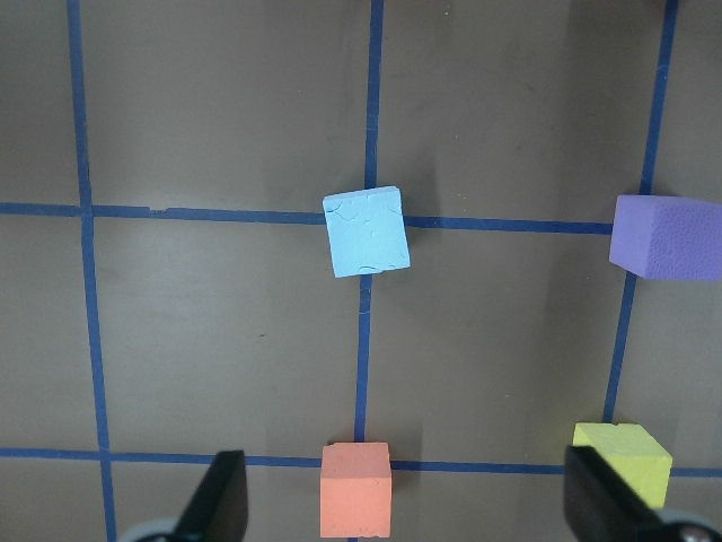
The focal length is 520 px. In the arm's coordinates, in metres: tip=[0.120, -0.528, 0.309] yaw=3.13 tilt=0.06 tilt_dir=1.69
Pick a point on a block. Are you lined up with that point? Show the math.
Block: pixel (364, 219)
Where the gripper would land: (374, 277)
Offset right in the picture ≈ -0.009 m
Offset up in the picture ≈ 0.056 m
Picture right, in the arm's axes = (cos(yaw), sin(yaw)) = (cos(3.13), sin(3.13)) = (-1.000, 0.012)
Picture up, in the arm's axes = (-sin(yaw), cos(yaw)) = (-0.012, -1.000)
Move = offset right × picture right + offset up × picture up = -0.009 × (-1.000, 0.012) + 0.056 × (-0.012, -1.000) = (0.008, -0.056) m
New position = tip + move = (0.120, -0.528) + (0.008, -0.056) = (0.128, -0.584) m
Length of the move = √(0.008² + (-0.056)²) = 0.057 m
Lined up (within 0.02 m)? 0.057 ≥ 0.02, so no
